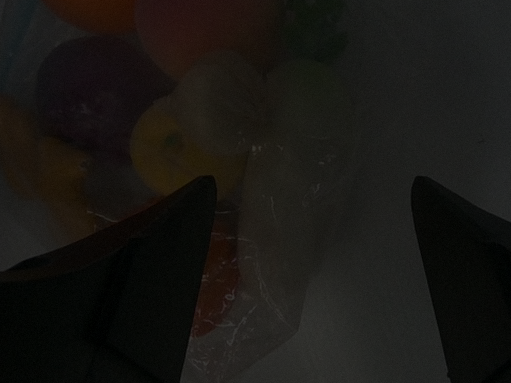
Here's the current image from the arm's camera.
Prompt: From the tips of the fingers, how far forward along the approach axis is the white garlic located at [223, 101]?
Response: 4.5 cm

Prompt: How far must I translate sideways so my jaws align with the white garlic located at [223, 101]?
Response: left by 3.9 cm

